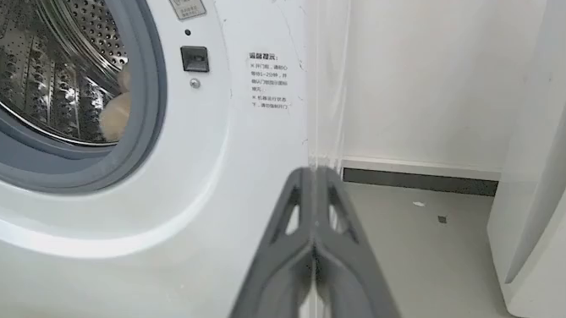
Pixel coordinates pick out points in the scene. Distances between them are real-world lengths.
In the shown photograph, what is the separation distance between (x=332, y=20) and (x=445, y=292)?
1.705 ft

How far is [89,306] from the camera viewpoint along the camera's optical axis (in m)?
0.570

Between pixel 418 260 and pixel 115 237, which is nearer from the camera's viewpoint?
pixel 115 237

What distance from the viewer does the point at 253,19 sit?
12.03 inches

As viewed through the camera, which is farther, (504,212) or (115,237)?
(504,212)

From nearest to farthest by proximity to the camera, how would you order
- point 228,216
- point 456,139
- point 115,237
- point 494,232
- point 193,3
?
point 193,3 → point 228,216 → point 115,237 → point 494,232 → point 456,139

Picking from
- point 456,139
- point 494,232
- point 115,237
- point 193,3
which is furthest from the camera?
point 456,139

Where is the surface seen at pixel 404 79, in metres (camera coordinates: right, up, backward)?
(0.251, 0.163, -0.841)

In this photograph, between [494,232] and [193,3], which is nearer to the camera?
[193,3]

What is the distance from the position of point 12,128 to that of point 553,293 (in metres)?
0.798

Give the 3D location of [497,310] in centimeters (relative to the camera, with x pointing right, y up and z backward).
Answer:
(36.5, -25.8, -68.1)

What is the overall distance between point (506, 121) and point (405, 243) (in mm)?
328

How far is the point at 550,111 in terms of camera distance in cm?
52.4

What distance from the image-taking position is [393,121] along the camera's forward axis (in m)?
0.892

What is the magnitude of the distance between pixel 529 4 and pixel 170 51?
67.4 cm

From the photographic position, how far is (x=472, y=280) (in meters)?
0.736

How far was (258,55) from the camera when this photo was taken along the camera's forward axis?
32.0 cm

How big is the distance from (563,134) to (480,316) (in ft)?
1.124

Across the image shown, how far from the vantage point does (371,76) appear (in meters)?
0.853

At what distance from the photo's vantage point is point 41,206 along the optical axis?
507 millimetres

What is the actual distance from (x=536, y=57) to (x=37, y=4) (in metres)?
0.805

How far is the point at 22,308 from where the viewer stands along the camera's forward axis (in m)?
0.616

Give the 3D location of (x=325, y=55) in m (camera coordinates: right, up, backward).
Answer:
(0.042, 0.104, -0.412)
